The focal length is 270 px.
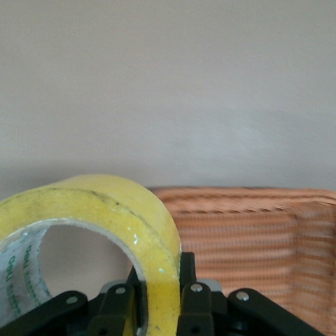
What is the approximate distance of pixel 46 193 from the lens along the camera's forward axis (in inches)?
4.67

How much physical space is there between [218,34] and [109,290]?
0.318 metres

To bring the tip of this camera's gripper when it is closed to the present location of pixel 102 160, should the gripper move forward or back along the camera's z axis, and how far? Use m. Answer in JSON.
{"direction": "forward", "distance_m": 0.157}

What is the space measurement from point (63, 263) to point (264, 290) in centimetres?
25.4

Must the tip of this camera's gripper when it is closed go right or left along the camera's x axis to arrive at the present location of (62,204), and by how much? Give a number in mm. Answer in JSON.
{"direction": "left", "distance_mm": 43}

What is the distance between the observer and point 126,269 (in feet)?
1.065

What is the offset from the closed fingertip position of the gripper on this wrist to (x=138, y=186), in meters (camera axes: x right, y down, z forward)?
(-0.016, -0.049, 0.000)

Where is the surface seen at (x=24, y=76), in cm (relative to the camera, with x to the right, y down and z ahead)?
(-15.9, -10.2, 30.9)

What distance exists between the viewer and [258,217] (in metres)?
0.339

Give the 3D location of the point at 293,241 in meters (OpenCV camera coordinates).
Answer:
(0.164, 0.097, 0.343)

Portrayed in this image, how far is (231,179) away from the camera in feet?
1.110

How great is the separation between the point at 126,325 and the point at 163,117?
261mm

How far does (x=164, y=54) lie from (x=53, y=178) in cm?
19.5

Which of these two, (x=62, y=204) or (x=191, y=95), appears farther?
(x=191, y=95)

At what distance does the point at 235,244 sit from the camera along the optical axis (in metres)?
0.338

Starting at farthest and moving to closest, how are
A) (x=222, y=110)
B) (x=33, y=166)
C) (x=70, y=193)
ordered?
(x=222, y=110)
(x=33, y=166)
(x=70, y=193)

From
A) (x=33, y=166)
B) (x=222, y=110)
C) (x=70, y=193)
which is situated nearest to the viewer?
(x=70, y=193)

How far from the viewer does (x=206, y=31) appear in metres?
0.329

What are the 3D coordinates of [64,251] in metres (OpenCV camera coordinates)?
(-0.120, 0.097, 0.320)

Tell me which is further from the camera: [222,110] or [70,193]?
[222,110]

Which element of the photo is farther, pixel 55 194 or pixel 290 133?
pixel 290 133

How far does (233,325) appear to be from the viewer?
0.340 feet

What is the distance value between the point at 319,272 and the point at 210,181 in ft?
0.560

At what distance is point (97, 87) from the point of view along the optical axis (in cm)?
31.7

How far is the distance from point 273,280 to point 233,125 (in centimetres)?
21.1

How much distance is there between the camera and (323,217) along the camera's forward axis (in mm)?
309

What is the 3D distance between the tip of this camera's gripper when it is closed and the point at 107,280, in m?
0.192
